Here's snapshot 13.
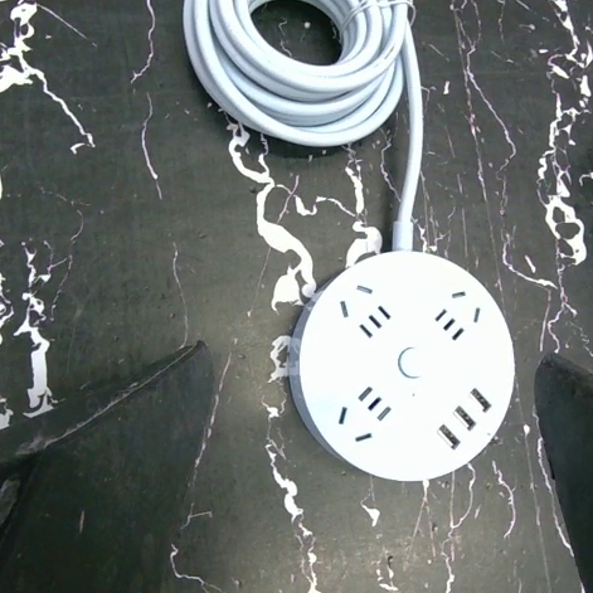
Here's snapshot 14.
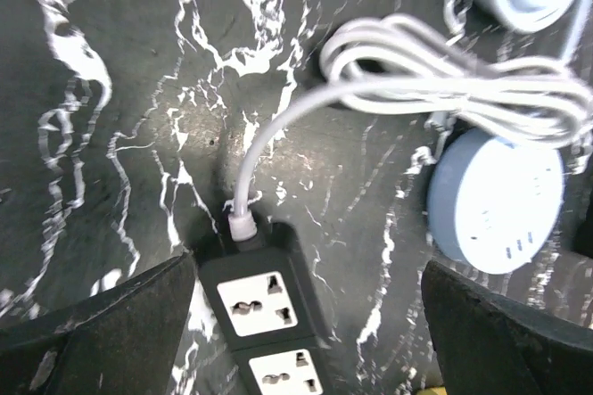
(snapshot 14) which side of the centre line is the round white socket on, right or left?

right

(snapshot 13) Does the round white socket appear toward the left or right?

right

